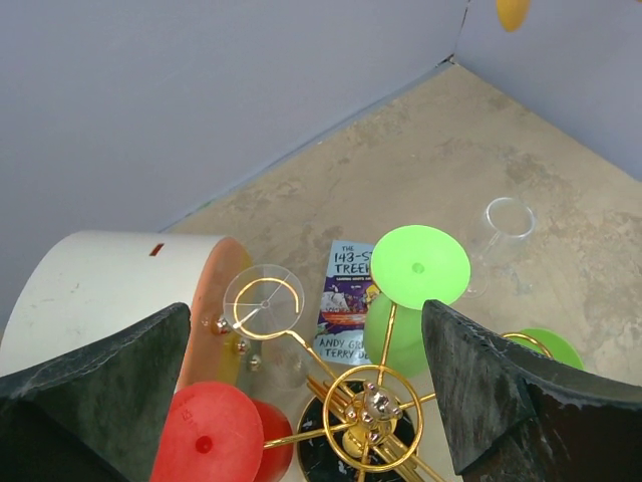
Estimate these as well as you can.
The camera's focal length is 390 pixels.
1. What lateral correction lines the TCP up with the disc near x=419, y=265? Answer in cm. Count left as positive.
-8.2
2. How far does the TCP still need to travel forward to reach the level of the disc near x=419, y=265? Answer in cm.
11.0
